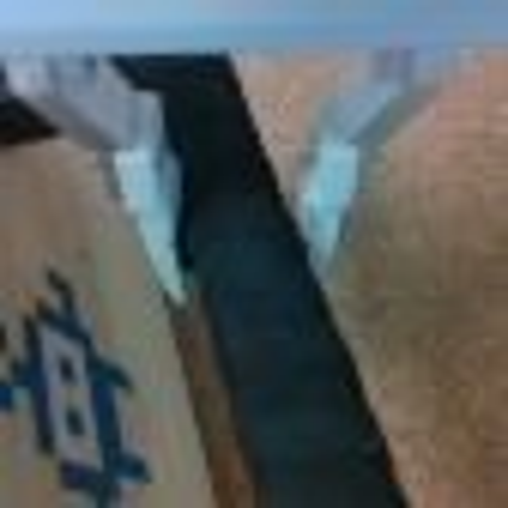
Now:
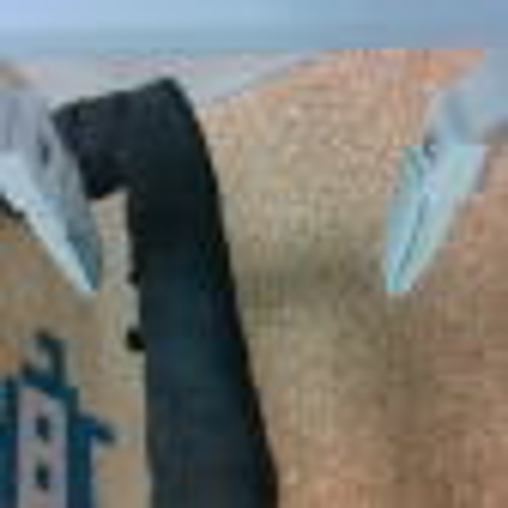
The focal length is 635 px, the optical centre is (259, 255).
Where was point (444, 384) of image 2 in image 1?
[480, 318]
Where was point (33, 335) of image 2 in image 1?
[45, 275]
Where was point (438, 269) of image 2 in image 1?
[461, 202]
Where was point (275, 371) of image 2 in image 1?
hidden
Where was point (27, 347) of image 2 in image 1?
[41, 288]
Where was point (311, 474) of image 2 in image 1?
hidden
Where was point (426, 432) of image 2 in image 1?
[464, 370]
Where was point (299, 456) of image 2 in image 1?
hidden
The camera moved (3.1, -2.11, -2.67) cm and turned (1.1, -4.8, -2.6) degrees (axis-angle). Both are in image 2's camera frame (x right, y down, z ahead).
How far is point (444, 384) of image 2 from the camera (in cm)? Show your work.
Same point in image 1: (480, 318)
Lens distortion: small
With the camera's turn undone = (480, 318) rotated by (-1.1, 4.8, 2.6) degrees = (539, 344)
Parallax in x = 539 − 444 = 95 px
Pixels from centre = 539 − 259 = 280 px
Depth = (focal length × move right − pixels from centre × move ahead) / parallax = (635 × 3.1 − 280 × (-2.67)) / 95 = (1968.5 − (-747.6)) / 95 = 2716.1 / 95 = 28.6 cm
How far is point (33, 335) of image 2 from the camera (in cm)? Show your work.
Same point in image 1: (45, 275)
Lens distortion: small
With the camera's turn undone = (45, 275) rotated by (-1.1, 4.8, 2.6) degrees = (102, 278)
Parallax in x = 102 − 33 = 69 px
Pixels from centre = 102 − 259 = -157 px
Depth = (focal length × move right − pixels from centre × move ahead) / parallax = (635 × 3.1 − (-157) × (-2.67)) / 69 = (1968.5 − 419.19) / 69 = 1549.31 / 69 = 22.5 cm
